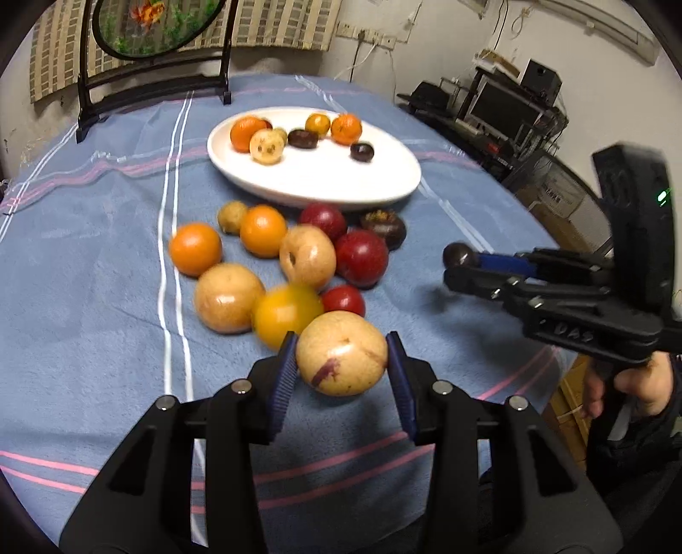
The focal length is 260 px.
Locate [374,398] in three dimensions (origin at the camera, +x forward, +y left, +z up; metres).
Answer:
(0.141, -0.020, -0.075)

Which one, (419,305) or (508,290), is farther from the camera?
(419,305)

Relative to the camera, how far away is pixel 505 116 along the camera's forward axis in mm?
1067

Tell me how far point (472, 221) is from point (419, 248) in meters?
0.117

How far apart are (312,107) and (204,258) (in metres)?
0.428

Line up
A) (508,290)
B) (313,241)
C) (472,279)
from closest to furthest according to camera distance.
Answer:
(508,290)
(472,279)
(313,241)

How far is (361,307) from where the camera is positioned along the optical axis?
16.1cm

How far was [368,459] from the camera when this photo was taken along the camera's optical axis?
11.1 centimetres

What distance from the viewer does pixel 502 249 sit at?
0.280 m

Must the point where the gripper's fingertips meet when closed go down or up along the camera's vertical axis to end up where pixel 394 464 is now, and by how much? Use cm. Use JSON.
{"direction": "down", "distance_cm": 7.0}

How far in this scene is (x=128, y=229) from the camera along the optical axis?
17.3 centimetres

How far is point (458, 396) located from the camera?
0.067 meters

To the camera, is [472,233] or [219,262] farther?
[472,233]

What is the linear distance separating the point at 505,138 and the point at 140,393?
166.3cm

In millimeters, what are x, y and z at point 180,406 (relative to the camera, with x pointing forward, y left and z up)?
(62, 50, -42)

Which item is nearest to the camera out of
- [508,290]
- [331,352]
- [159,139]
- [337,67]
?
[331,352]

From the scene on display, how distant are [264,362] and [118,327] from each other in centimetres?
12.5

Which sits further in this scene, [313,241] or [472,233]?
[472,233]

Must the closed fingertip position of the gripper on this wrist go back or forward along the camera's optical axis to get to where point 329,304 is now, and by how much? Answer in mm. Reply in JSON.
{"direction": "forward", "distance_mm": 24}

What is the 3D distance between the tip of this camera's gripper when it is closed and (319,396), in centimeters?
3.9

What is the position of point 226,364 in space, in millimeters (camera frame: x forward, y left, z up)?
(137, 67, -55)

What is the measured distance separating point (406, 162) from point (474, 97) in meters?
1.484

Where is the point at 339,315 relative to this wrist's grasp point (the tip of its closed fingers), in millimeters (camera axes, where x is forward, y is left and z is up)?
(-18, 0, 15)

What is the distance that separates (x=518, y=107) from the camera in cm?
97.0

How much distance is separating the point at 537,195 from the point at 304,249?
4.579ft

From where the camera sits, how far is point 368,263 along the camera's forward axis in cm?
17.5

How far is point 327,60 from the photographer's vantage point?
0.966 metres
